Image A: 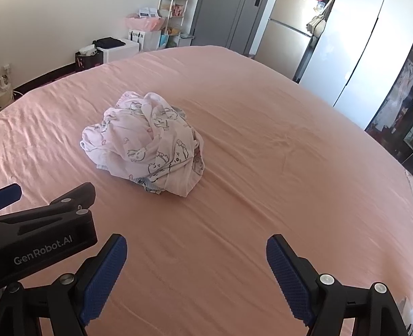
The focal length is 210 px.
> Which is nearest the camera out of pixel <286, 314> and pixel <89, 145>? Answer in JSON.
{"answer": "pixel <286, 314>"}
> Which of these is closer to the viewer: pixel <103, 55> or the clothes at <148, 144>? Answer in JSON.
{"answer": "clothes at <148, 144>"}
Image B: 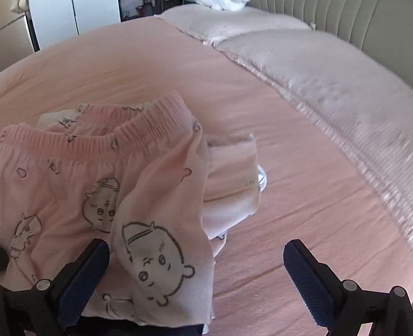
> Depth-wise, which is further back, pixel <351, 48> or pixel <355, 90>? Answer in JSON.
{"answer": "pixel <351, 48>"}
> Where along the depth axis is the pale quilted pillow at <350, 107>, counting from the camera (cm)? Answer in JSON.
{"answer_cm": 26.4}
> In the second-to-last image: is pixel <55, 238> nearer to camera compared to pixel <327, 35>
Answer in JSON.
{"answer": true}
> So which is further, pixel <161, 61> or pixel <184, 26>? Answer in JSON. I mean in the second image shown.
{"answer": "pixel <184, 26>"}
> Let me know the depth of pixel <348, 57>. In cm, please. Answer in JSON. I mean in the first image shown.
{"answer_cm": 125.8}
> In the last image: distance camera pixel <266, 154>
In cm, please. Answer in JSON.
{"answer_cm": 23.9}
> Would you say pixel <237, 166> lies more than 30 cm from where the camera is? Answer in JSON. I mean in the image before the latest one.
{"answer": true}
